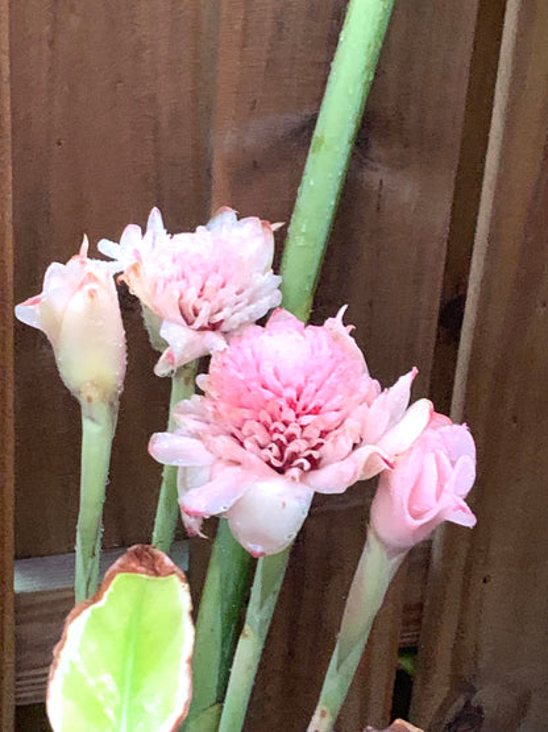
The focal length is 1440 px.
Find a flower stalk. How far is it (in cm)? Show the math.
Pixel: (94, 487)
Edge pixels: (83, 598), (99, 397)
Size in pixels = √((99 − 83)² + (598 − 397)²) = 202 px
Actual size ≈ 6.4 cm
Depth = focal length × actual size ÷ size in pixels = 1440 × 6.4 ÷ 202 = 45.6 cm
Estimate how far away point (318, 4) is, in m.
0.560
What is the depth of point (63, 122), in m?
0.574
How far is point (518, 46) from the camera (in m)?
0.593
